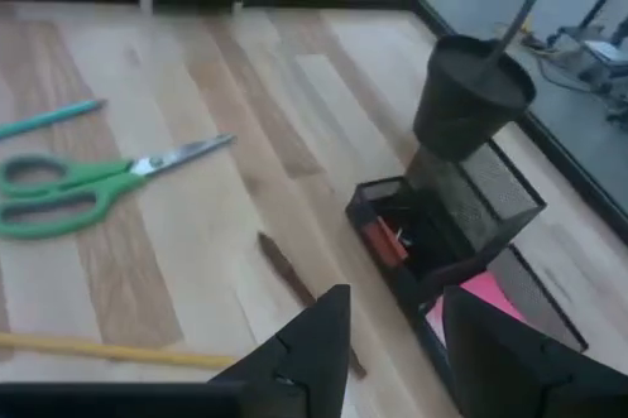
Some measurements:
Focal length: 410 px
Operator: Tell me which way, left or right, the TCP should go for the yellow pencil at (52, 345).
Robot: Left
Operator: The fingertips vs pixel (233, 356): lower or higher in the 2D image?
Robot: Higher
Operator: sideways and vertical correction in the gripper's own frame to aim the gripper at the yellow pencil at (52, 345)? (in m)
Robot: Left: 0.200 m, down: 0.099 m
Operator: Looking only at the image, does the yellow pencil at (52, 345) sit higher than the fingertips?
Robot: No
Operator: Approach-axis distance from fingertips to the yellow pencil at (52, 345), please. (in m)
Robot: 0.114 m
